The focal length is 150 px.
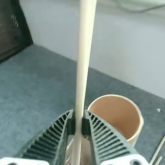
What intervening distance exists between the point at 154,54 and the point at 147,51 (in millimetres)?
20

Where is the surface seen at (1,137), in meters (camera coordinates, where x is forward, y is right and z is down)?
(0.399, -0.202, 0.136)

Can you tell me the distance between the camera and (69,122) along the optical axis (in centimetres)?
11.3

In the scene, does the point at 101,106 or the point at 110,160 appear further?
the point at 101,106

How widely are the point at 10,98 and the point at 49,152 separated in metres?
0.449

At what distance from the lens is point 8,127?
41.5cm

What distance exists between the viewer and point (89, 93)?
1.562ft

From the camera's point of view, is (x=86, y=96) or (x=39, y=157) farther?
(x=86, y=96)

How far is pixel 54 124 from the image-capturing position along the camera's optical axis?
10.6 centimetres

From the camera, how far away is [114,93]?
470 millimetres

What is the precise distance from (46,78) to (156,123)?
1.194ft

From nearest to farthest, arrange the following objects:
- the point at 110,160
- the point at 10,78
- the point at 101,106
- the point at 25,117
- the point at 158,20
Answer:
the point at 110,160 → the point at 101,106 → the point at 158,20 → the point at 25,117 → the point at 10,78

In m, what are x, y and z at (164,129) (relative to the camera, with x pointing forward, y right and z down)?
(0.378, 0.205, 0.118)

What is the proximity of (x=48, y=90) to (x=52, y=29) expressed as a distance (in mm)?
227

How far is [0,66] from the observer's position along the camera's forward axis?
59.8 centimetres

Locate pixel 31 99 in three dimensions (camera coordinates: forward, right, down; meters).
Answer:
(0.476, -0.154, 0.051)

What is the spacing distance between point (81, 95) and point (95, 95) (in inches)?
13.97

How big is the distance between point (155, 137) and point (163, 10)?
28.2 centimetres

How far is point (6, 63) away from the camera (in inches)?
23.94

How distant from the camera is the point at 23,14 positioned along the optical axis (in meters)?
0.613

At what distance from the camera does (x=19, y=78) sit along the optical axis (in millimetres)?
545

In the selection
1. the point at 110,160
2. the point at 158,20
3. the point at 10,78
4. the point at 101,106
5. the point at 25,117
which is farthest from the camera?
the point at 10,78
